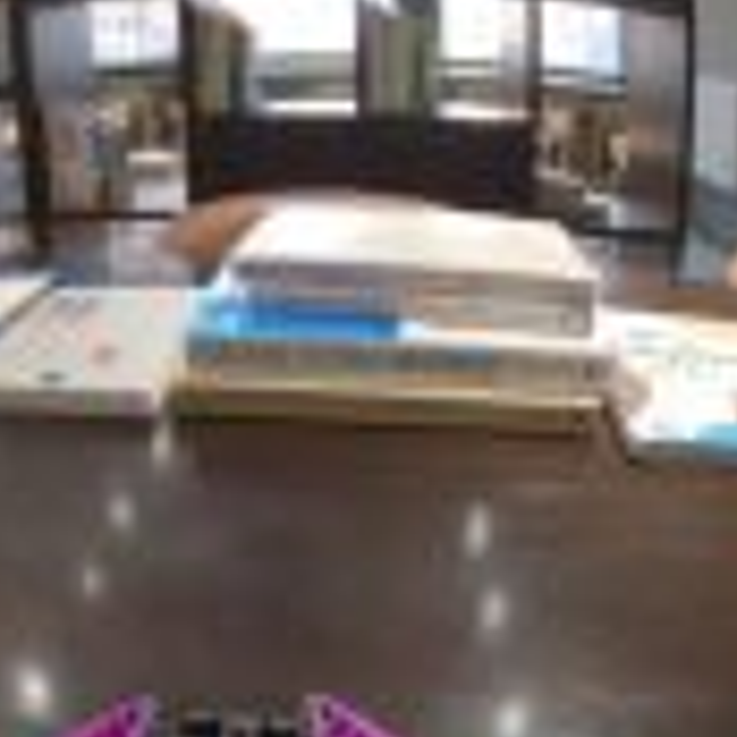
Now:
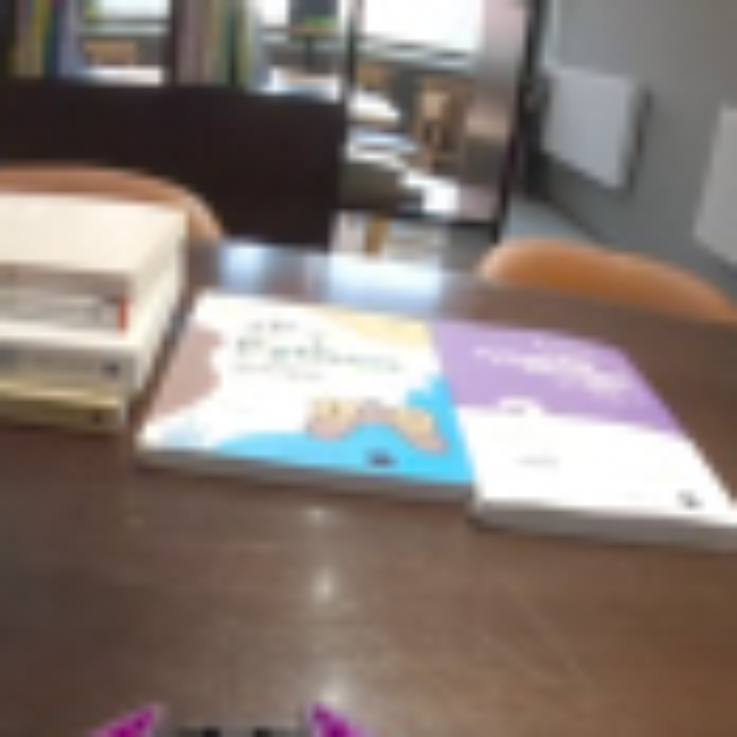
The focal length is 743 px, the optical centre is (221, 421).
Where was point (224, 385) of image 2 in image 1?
[654, 384]
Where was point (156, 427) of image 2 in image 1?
[637, 423]
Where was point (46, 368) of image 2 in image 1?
[526, 373]
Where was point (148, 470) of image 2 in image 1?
[645, 464]
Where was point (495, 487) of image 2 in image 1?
out of view
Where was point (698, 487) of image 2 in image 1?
out of view
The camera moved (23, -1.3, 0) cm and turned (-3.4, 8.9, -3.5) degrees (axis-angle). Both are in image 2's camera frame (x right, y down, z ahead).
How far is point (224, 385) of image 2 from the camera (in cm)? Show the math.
In image 1: (654, 384)
Lens distortion: too large to triangulate
Depth by eye ≈ 49.7 cm
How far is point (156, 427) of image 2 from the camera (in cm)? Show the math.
In image 1: (637, 423)
Lens distortion: too large to triangulate
Depth by eye ≈ 44.2 cm
